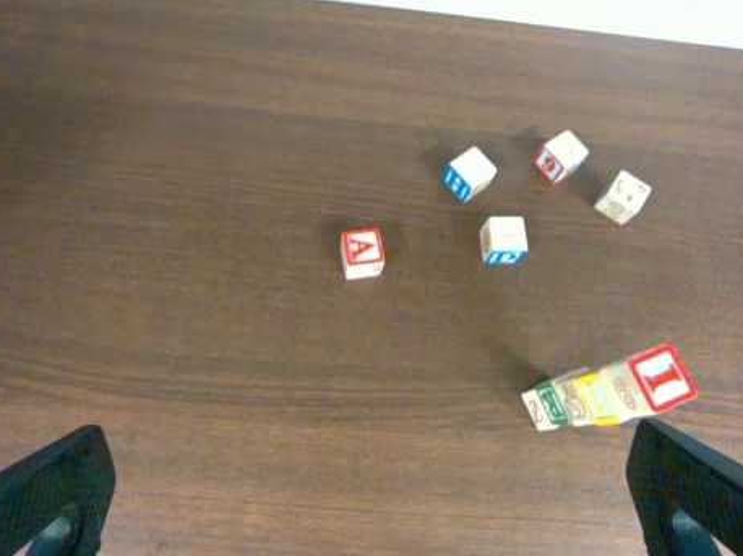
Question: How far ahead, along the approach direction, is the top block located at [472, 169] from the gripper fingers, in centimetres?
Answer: I'd say 37.3 cm.

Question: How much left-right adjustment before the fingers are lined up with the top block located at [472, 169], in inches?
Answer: Probably 3.3 in to the right.

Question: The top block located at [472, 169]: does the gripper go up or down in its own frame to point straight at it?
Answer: It's down in the gripper's frame.

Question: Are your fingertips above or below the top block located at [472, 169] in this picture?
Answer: The fingertips appear below the top block located at [472, 169] in the picture.

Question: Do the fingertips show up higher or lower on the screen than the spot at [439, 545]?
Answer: The fingertips are higher in the frame.

